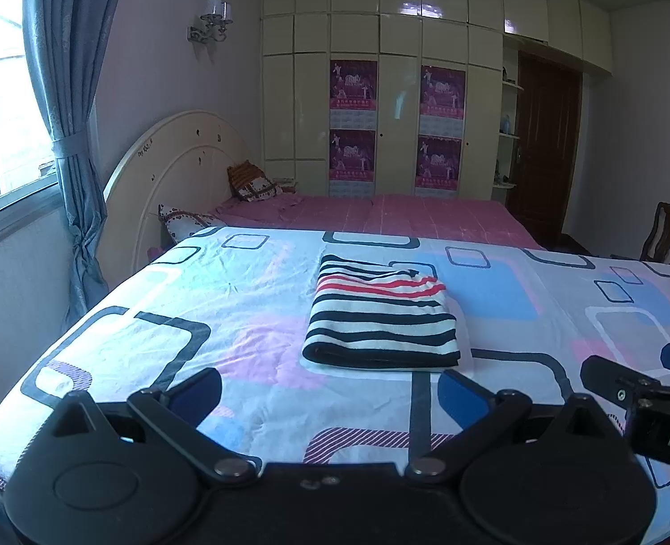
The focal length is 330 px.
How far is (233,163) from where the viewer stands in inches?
81.11

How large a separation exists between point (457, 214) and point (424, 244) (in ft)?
3.862

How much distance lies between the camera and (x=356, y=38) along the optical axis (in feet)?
7.265

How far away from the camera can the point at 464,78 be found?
2271mm

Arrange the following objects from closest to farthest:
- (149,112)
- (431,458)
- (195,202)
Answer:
(431,458) → (149,112) → (195,202)

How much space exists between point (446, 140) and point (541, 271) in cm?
218.7

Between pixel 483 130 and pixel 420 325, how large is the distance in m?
2.663

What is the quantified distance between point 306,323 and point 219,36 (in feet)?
6.134

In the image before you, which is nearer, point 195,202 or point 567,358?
point 567,358

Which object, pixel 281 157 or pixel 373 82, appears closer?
pixel 373 82

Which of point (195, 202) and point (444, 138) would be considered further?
point (444, 138)

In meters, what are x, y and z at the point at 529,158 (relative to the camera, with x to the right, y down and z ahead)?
(2.012, -1.209, 2.887)

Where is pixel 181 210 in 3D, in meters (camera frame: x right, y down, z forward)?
(-0.691, -0.285, 1.373)

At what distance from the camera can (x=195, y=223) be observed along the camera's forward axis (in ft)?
4.391

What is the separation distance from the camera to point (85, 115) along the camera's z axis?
743mm

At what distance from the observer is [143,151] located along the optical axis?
1128 mm

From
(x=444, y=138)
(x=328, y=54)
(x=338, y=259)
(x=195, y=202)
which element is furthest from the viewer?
(x=444, y=138)

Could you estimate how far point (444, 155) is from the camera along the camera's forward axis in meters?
2.609

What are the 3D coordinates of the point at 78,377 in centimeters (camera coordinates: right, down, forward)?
(-36.0, 14.0, 34.5)

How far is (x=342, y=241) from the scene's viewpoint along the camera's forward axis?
83.5 cm

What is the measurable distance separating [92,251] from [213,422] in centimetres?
88.8

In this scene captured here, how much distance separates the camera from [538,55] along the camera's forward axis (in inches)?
90.48

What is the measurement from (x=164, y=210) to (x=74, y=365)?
1.097 metres
